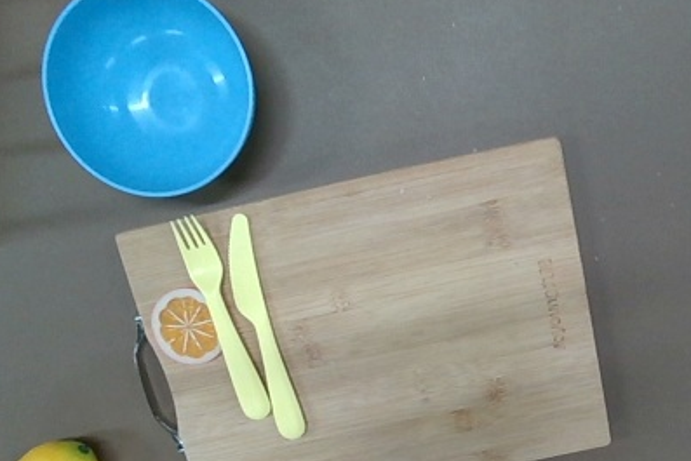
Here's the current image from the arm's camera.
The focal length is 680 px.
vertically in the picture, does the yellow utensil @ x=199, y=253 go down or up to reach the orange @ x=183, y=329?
down

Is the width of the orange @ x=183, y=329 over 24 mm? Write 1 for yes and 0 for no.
1

